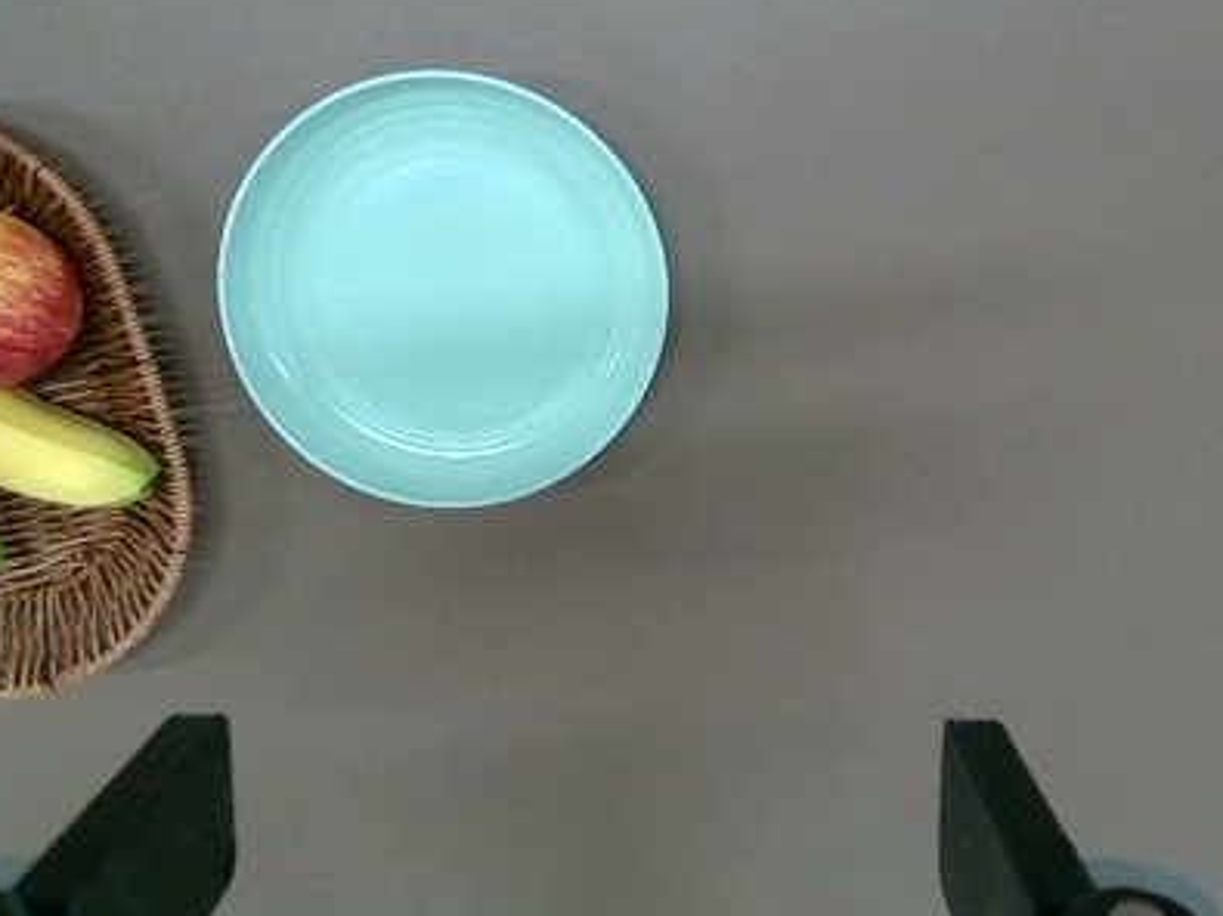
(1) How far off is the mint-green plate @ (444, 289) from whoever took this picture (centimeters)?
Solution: 54.9 cm.
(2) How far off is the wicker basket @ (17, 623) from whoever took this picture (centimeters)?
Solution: 56.7 cm.
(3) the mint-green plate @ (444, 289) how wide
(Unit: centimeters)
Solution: 19.9 cm.
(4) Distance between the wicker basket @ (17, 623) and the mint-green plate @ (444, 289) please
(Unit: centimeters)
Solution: 26.2 cm.
